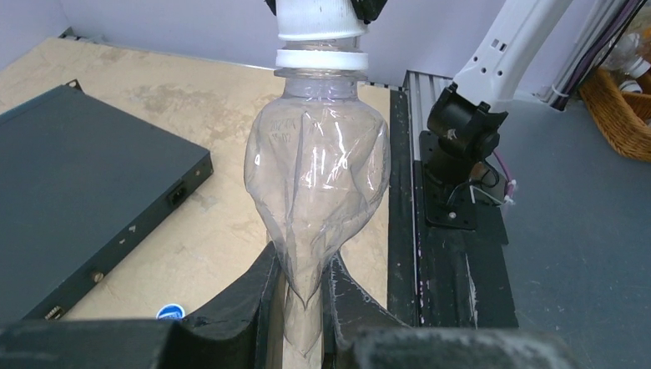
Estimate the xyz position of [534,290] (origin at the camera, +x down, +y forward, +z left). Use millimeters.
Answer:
(132, 441, -259)

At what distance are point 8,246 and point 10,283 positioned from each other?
0.155 ft

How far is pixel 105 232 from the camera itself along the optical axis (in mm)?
394

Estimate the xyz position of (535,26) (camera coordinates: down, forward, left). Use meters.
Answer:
(-0.163, 0.371, -0.216)

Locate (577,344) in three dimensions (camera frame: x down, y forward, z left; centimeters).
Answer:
(18.1, 40.1, -28.6)

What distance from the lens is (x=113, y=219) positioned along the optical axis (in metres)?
0.406

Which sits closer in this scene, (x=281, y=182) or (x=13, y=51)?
(x=281, y=182)

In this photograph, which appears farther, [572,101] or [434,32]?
[572,101]

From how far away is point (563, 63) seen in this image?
2.277 feet

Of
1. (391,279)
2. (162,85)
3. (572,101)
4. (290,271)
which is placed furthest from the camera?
(572,101)

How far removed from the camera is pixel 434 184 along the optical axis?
1.768ft

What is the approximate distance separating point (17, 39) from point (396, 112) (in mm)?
720

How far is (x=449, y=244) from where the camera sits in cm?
47.8

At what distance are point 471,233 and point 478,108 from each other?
169mm

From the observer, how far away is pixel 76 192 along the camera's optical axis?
42.5 cm

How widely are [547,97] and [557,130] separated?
0.097 m

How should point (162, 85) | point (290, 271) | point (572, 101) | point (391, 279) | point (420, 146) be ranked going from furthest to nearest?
point (572, 101)
point (162, 85)
point (420, 146)
point (391, 279)
point (290, 271)

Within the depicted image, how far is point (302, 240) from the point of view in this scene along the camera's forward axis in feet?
0.360

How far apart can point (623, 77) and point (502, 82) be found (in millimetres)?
487

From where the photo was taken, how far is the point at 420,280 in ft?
1.445

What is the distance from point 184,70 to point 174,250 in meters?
0.410

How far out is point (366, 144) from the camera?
116 millimetres

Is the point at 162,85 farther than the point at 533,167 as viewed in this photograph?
Yes
